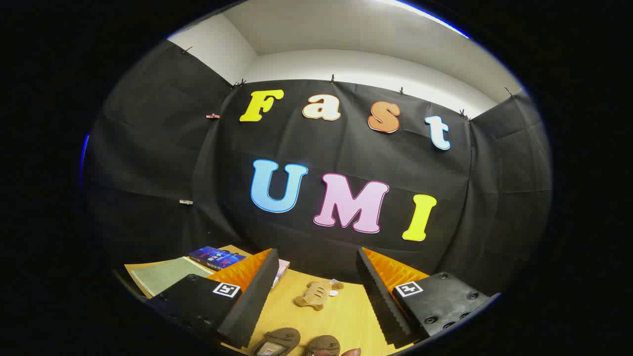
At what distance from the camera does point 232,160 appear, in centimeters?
~100.8 centimeters

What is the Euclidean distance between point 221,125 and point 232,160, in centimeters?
~42.2 centimeters

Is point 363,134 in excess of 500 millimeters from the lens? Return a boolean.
true

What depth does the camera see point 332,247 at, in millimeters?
~811 millimeters

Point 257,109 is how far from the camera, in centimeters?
~102.4 centimeters

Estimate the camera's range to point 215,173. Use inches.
~40.5 inches

